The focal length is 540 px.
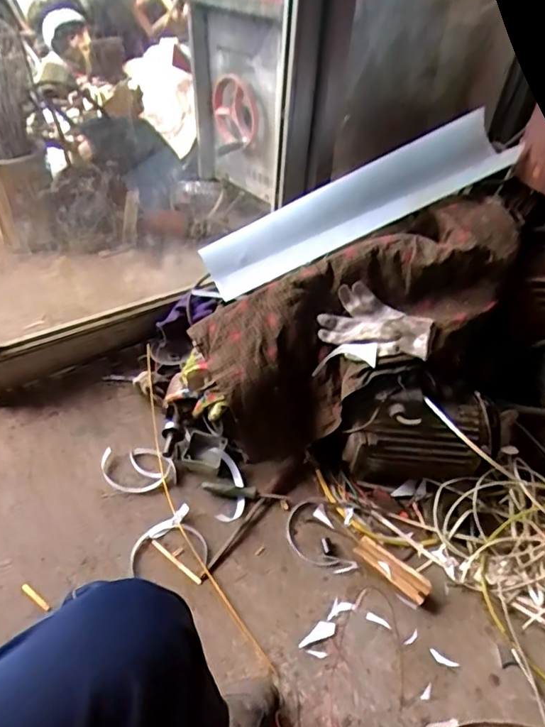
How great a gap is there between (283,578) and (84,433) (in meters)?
0.48

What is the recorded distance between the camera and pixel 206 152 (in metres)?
1.47

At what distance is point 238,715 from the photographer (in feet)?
2.31

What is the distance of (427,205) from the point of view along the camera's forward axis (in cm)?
103.9

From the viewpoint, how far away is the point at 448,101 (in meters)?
1.57

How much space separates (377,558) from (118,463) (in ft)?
1.66

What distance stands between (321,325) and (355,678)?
557mm

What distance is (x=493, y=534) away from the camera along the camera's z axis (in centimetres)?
93.0

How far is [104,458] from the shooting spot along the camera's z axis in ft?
3.29

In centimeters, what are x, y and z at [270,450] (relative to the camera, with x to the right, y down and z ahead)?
(-0.5, 16.4, 101.1)

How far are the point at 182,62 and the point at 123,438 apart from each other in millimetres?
1118

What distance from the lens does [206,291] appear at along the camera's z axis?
1.09 m

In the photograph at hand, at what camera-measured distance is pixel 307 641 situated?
0.82 metres

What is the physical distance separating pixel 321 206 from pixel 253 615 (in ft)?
2.48

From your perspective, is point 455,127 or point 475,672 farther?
point 455,127

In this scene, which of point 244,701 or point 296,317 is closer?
point 244,701

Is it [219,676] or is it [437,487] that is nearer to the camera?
[219,676]

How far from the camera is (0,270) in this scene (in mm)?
1387

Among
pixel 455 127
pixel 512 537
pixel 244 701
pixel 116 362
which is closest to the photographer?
pixel 244 701

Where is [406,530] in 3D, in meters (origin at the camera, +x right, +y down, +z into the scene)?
(0.238, 0.297, 0.951)

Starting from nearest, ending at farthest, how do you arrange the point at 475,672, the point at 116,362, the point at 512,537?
the point at 475,672 < the point at 512,537 < the point at 116,362

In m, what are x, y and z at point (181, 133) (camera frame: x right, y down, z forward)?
(-0.283, -0.713, 1.673)

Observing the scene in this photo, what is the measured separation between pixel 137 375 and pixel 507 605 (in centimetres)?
82.1
